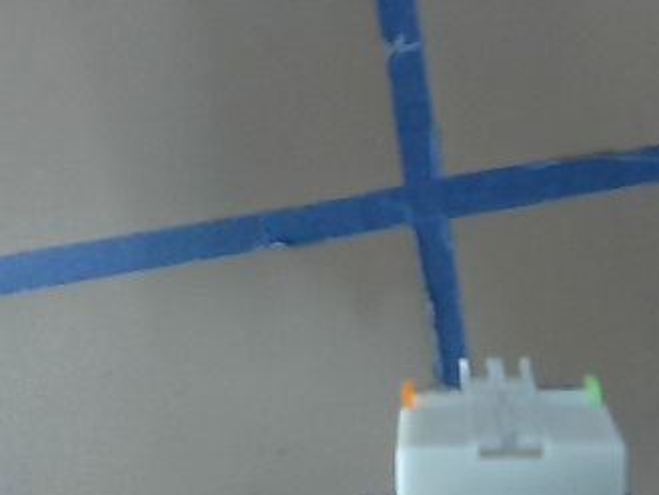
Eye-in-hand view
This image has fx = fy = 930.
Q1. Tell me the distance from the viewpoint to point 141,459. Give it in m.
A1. 0.260 metres

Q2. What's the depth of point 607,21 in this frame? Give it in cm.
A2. 23.1 centimetres

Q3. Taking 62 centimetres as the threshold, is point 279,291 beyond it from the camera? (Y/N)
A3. N

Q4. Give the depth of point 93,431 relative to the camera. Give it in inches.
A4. 10.2 inches

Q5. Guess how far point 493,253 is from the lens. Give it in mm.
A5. 245 millimetres

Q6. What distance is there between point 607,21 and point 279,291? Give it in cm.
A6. 11.1 centimetres

